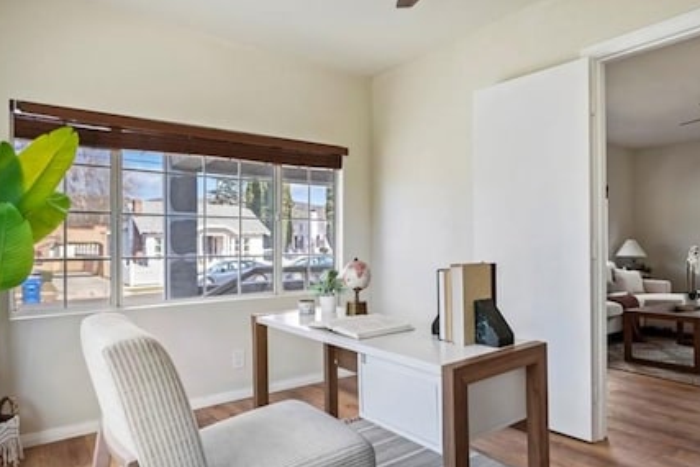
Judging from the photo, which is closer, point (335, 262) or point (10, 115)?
point (10, 115)

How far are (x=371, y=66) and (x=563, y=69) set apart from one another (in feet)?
5.56

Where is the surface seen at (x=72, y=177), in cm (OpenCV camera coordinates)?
(-161, -32, 303)

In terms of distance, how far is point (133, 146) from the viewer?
313 centimetres

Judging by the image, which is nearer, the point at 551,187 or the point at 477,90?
the point at 551,187

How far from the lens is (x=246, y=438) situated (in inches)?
63.1

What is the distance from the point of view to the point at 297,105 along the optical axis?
3.78 m

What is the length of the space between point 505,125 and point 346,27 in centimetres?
121

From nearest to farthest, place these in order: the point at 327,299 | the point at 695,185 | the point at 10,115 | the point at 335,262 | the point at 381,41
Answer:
the point at 327,299
the point at 10,115
the point at 381,41
the point at 335,262
the point at 695,185

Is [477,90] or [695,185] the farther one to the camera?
[695,185]

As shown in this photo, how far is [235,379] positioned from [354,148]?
203 cm

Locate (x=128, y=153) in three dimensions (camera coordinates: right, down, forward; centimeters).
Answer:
(-137, -50, 320)

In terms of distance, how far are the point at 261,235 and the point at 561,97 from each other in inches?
90.2

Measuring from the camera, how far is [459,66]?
3317mm

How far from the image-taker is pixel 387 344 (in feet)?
5.09

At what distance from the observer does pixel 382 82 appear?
402cm

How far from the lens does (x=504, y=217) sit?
9.45 ft

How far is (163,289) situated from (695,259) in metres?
5.11

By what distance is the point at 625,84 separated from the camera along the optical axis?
3.97 meters

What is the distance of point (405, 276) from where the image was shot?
12.5 feet

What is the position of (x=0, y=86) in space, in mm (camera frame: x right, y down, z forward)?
(-1829, -778, 2783)

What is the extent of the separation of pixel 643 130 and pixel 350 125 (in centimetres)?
392

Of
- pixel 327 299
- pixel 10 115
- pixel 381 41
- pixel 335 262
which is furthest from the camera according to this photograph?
pixel 335 262
